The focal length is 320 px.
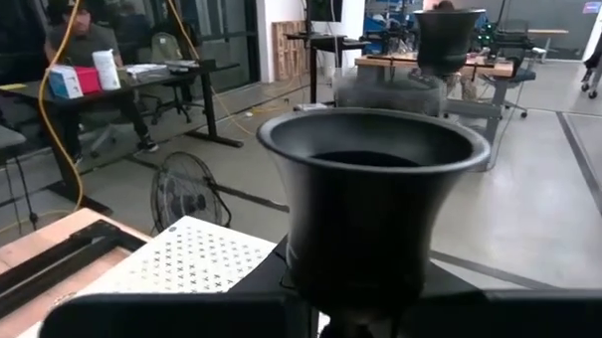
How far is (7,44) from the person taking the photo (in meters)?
2.94

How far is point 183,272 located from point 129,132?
11.959 ft

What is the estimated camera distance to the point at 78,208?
2.32 m

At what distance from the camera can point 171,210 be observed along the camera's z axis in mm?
1600

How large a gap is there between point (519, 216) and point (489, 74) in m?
1.07

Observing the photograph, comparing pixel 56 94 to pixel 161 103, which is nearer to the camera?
pixel 56 94

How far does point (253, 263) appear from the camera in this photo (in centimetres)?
32.9

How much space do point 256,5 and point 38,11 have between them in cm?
315.9

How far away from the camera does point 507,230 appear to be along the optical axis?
6.521 feet

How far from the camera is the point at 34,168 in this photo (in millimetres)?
2933

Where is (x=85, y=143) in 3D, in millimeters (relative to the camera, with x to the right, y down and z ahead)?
(-2126, -250, 3169)

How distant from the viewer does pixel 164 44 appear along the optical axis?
12.206ft

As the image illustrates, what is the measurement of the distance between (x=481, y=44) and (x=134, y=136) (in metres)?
3.47

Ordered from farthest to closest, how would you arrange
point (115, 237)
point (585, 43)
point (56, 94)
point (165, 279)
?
point (585, 43) → point (56, 94) → point (115, 237) → point (165, 279)

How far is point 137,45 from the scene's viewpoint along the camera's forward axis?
3.74m

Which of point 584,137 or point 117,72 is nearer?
point 117,72

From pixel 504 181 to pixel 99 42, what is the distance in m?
3.21

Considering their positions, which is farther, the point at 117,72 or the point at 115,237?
the point at 117,72

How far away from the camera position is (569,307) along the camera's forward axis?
0.03 metres

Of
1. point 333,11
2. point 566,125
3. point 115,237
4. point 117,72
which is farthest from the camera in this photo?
point 566,125

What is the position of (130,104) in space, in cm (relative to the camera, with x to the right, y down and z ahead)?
(-137.1, -51.8, 259.4)

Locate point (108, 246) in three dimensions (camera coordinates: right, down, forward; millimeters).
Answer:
(-350, 141, 587)

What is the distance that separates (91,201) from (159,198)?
3.910ft
